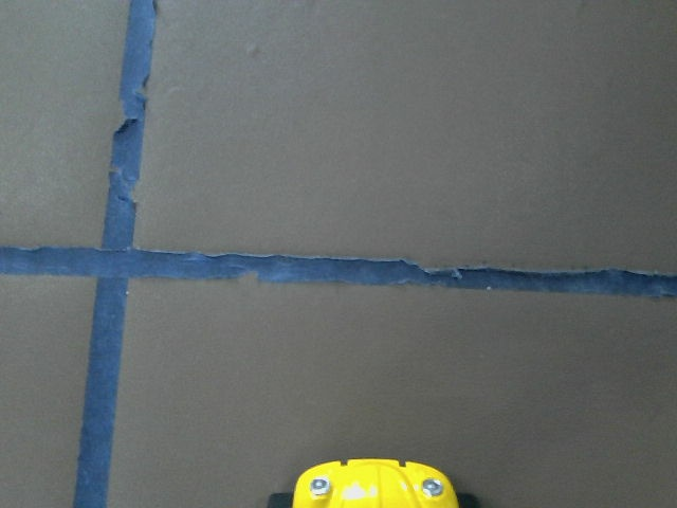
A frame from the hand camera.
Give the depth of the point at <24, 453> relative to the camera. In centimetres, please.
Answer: 15.3 centimeters
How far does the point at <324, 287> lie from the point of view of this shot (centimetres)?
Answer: 16.6 centimeters
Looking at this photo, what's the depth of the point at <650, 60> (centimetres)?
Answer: 18.6 centimeters
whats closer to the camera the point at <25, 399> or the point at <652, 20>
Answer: the point at <25, 399>
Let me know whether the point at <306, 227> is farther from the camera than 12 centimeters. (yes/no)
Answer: yes
